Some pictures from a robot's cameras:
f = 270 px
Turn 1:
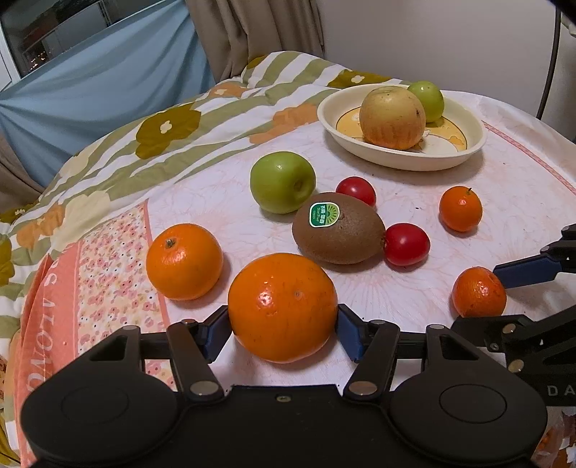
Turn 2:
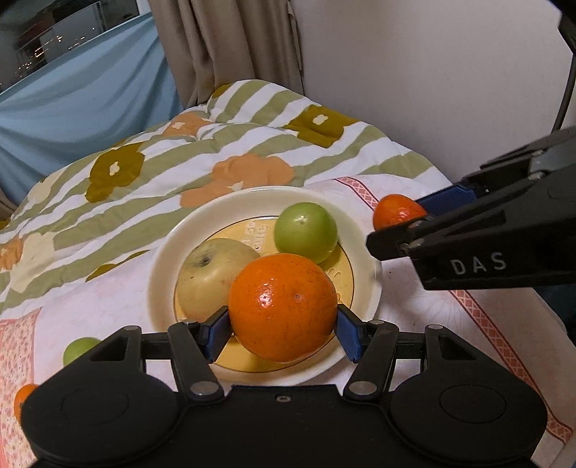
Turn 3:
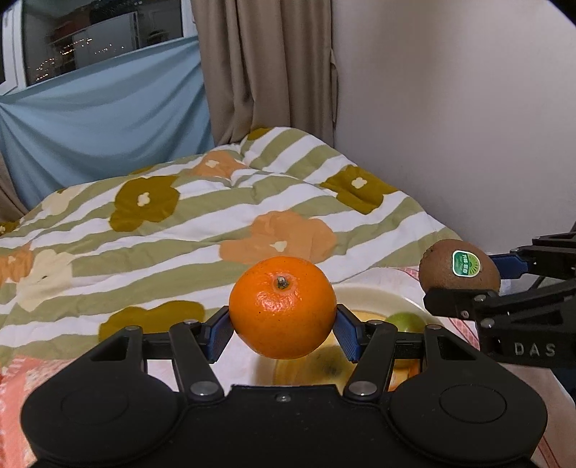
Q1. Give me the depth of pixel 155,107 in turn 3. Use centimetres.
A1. 106.4

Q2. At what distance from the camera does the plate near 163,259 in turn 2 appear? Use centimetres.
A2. 23.6

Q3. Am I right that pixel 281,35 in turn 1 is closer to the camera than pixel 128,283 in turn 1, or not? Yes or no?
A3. No

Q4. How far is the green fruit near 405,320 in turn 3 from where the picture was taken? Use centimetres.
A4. 22.4

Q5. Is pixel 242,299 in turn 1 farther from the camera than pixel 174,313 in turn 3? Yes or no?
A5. No

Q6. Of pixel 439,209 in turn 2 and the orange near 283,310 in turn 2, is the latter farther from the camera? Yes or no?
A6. No

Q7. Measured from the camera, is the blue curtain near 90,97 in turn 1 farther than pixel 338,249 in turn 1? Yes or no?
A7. Yes

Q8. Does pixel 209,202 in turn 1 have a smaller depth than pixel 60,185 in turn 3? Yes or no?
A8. Yes

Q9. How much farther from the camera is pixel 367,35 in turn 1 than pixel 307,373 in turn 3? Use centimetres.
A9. 70.2

